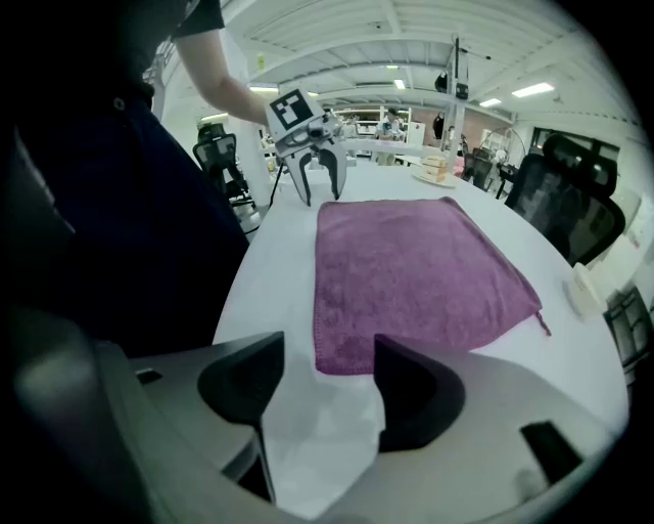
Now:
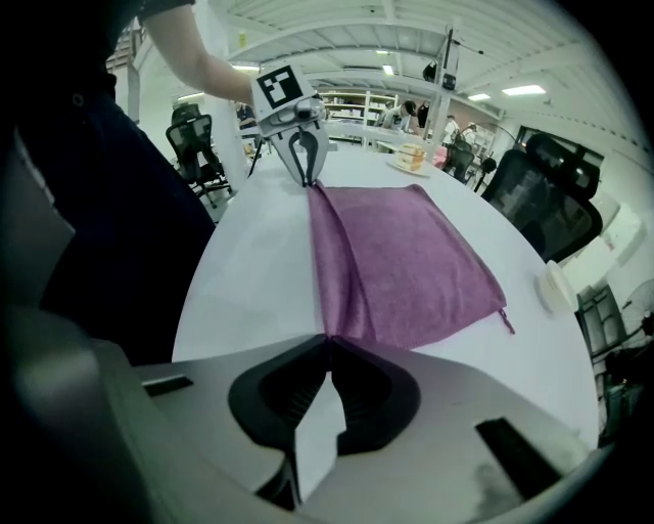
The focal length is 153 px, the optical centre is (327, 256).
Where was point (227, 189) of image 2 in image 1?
[251, 205]
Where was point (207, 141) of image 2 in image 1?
[232, 159]
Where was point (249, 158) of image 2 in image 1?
[272, 175]
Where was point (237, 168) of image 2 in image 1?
[261, 185]
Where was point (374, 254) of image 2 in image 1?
[420, 262]
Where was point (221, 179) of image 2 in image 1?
[245, 195]
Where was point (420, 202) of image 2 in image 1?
[453, 212]
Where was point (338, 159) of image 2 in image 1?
[361, 174]
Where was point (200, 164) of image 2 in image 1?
[226, 180]
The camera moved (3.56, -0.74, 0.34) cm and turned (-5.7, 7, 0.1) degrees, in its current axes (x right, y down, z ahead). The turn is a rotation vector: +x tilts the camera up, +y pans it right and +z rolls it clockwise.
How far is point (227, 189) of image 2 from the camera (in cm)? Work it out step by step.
Match in image 1: (251, 205)
Lens distortion: too large to triangulate
Depth ~ 184.3 cm
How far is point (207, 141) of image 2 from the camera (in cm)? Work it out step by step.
Match in image 1: (232, 159)
Lens distortion: too large to triangulate
Depth ~ 120.4 cm
